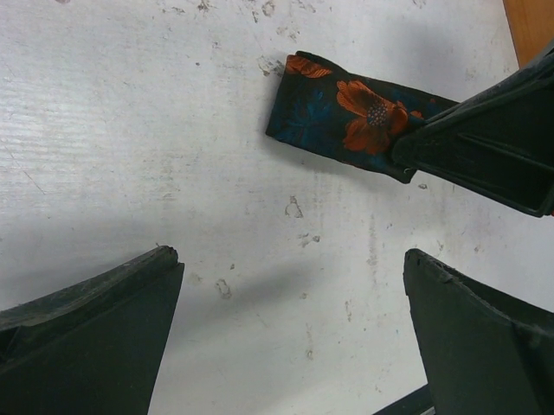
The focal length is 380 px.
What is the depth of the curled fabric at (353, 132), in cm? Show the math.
Real span ≈ 5.0 cm
Edges: (343, 163), (372, 78)
Span in pixels = √((372 - 343)² + (163 - 78)²) = 90 px
Depth = focal length · real span / span in pixels = 380 · 5.0 / 90 = 21.1 cm
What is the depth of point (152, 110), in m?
0.170
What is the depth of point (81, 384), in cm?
8.4
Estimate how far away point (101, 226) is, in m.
0.158
